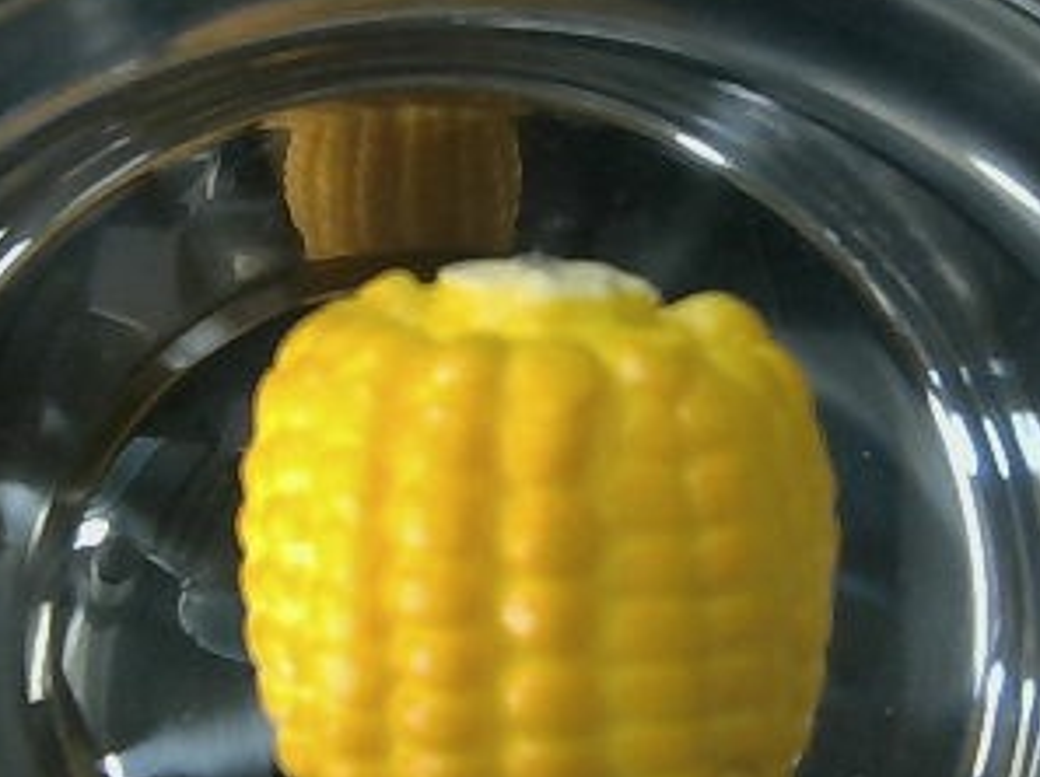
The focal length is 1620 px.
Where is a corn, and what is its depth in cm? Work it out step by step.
Position in the image: (541, 533)
Edges: (257, 663), (821, 663)
Apparent size = 821 − 257 = 564 px
Real size ≈ 4.4 cm
Distance = focal length × real size ÷ apparent size = 1620 × 4.4 ÷ 564 = 12.6 cm
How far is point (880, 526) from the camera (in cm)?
28.2
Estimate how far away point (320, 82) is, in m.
0.217
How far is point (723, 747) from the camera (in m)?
0.121
